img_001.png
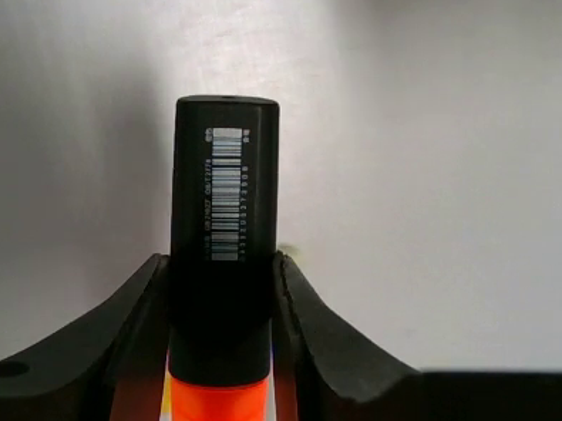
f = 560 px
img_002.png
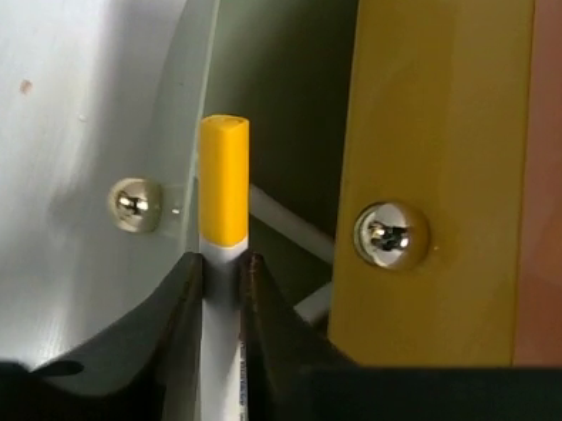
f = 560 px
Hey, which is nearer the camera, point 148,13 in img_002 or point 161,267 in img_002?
point 161,267 in img_002
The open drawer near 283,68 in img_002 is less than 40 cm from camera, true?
yes
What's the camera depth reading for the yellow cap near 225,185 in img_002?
13.4 cm
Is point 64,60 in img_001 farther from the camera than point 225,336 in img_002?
yes
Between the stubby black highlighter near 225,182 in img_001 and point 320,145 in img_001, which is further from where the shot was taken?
point 320,145 in img_001
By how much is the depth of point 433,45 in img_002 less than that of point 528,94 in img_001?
8.1 cm
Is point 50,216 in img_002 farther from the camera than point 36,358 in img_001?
yes
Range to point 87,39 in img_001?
19.3 cm
